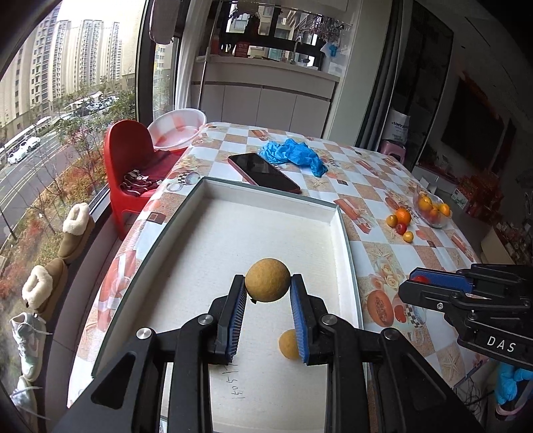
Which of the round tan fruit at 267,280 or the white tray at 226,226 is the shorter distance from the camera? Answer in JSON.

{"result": "round tan fruit"}

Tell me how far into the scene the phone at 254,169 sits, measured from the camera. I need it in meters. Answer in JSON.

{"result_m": 0.393}

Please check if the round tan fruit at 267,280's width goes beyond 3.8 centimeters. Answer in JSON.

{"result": false}

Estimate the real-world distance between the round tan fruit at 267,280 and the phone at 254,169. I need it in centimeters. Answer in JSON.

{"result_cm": 32.1}

